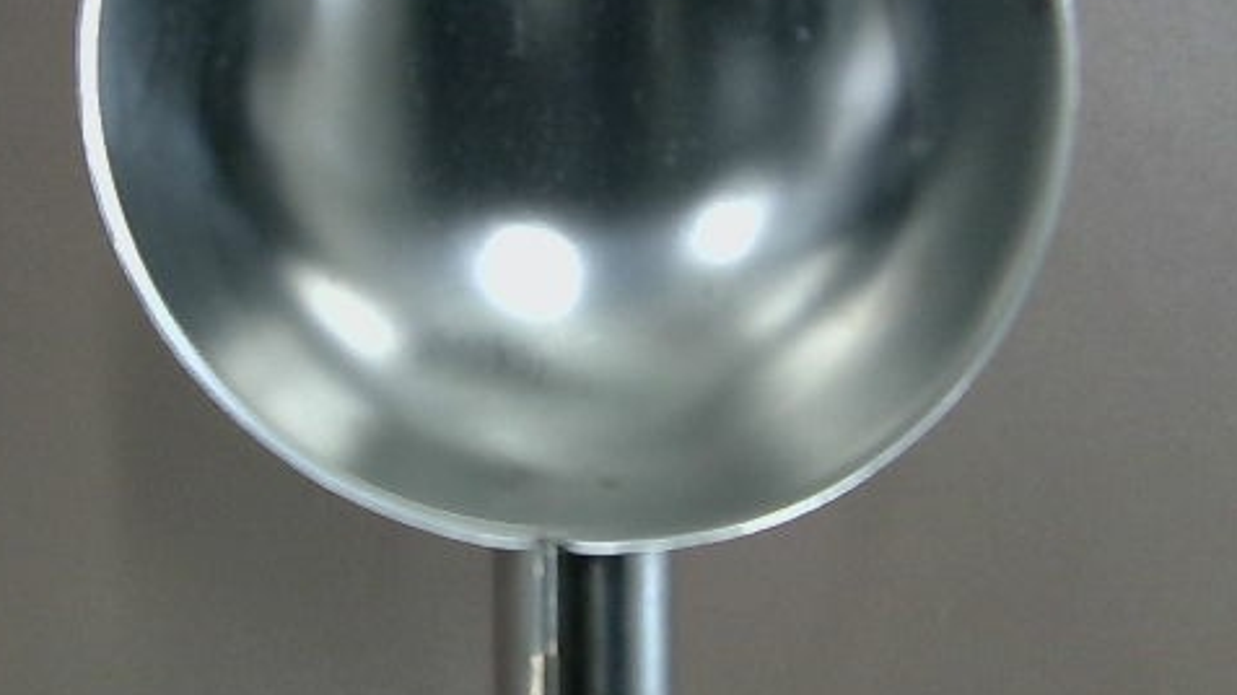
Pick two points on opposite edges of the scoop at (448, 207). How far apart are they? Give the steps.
Physical span ≈ 11.6 cm
Edge pixels: (102, 207), (1054, 207)
Span in pixels = 1054 - 102 = 952 px
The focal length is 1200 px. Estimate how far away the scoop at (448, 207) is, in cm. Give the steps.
Depth = focal length · physical span / span in pixels = 1200 · 11.6 / 952 = 14.6 cm
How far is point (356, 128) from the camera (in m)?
0.144
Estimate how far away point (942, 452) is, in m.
0.239
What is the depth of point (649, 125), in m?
0.147
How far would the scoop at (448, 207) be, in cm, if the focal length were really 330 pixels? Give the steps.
Depth = focal length · physical span / span in pixels = 330 · 11.6 / 952 = 4.0 cm
